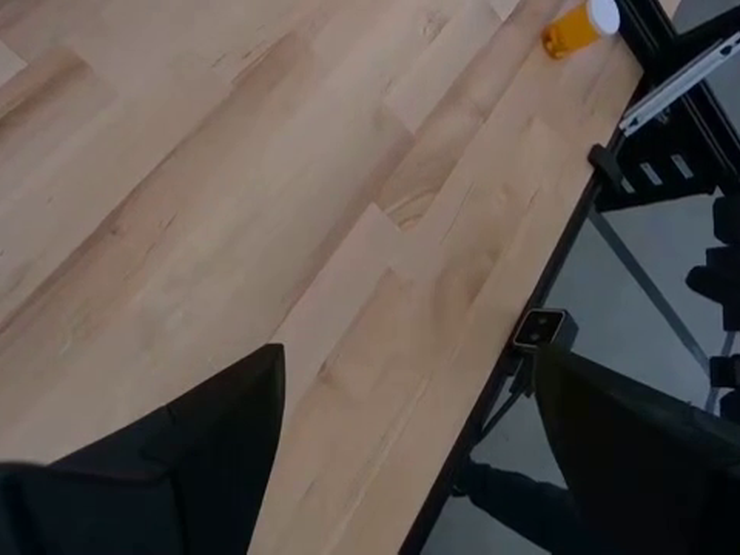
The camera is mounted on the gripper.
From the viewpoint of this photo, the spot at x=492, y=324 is 485 mm away.
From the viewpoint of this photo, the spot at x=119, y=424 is 317 mm away.
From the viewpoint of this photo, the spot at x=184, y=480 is 60 mm away.
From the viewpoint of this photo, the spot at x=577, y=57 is 587 mm away.
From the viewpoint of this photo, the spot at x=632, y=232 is 2013 mm away.
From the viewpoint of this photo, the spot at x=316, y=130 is 407 mm away.
